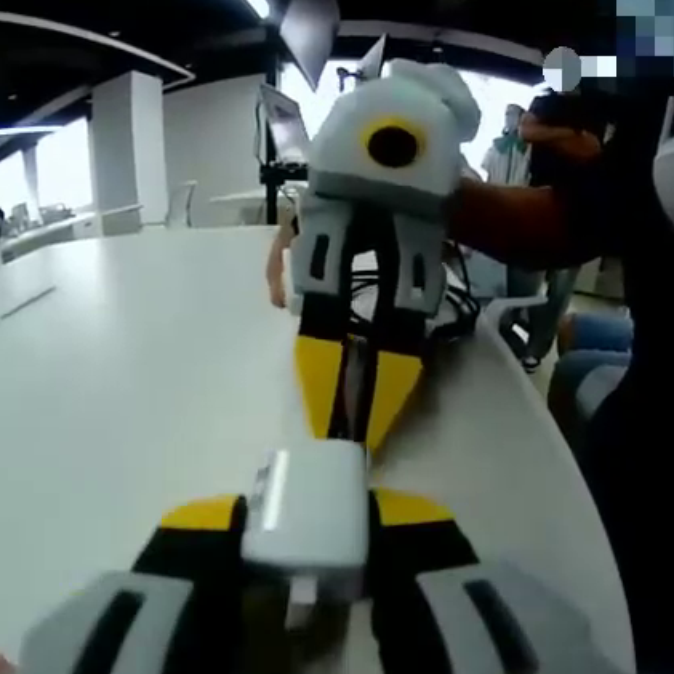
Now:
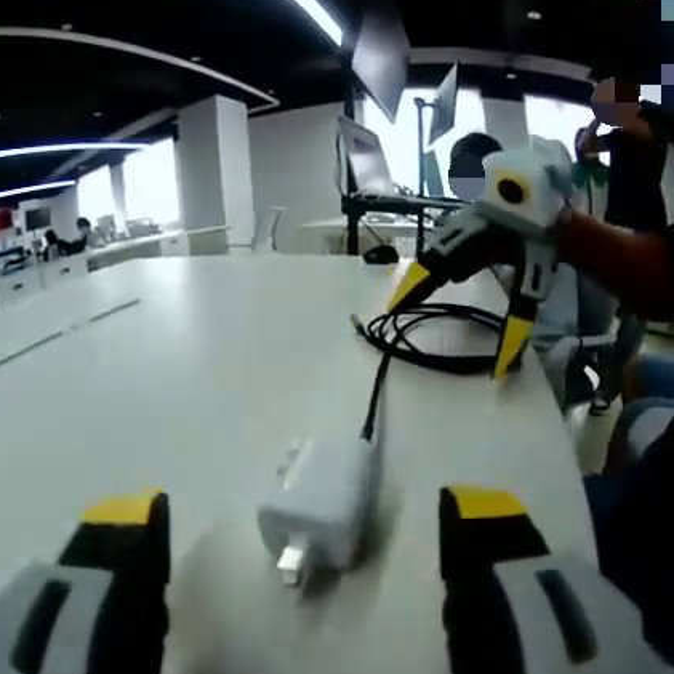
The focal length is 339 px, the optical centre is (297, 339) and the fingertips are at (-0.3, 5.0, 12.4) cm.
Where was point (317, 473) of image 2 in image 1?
[303, 498]
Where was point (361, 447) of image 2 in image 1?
[346, 451]
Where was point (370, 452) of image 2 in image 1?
[359, 454]
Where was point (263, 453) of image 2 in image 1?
[208, 455]
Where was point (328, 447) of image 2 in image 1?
[307, 462]
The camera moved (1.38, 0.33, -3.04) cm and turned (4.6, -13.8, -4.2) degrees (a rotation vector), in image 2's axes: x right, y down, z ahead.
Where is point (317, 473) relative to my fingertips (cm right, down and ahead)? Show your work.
Match in image 1: (303, 498)
Lens distortion: small
With the camera's turn undone = (303, 498) rotated by (-4.6, 13.8, 4.2) degrees = (375, 541)
Parallax in y = 541 - 473 = 68 px
Pixels from centre = 541 - 339 = 202 px
Depth = (focal length * move down - pixels from centre * move ahead) / parallax = (339 * 0.33 - 202 * (-3.04)) / 68 = (111.87 - (-614.08)) / 68 = 725.95 / 68 = 10.7 cm
Right of the camera ~ 0.7 cm
Down from the camera ~ 4.5 cm
Offset = (right, down, depth) - fingertips = (0.7, 4.5, 10.7) - (-0.3, 5.0, 12.4) = (1.0, -0.5, -1.7) cm
Would the fingertips close on that exact spot? yes
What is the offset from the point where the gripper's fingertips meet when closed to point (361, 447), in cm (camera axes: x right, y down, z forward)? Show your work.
Match in image 1: (346, 451)
Lens distortion: small
With the camera's turn undone = (346, 451) rotated by (-4.6, 13.8, 4.2) degrees = (427, 498)
Parallax in x = 427 - 361 = 66 px
Pixels from centre = 427 - 297 = 130 px
Depth = (focal length * move right - pixels from centre * move ahead) / parallax = (339 * 1.38 - 130 * (-3.04)) / 66 = (467.82 - (-395.2)) / 66 = 863.02 / 66 = 13.1 cm
Right of the camera ~ 2.6 cm
Down from the camera ~ 4.4 cm
Offset = (right, down, depth) - fingertips = (2.6, 4.4, 13.1) - (-0.3, 5.0, 12.4) = (2.9, -0.6, 0.7) cm
Would the fingertips close on that exact spot? maybe
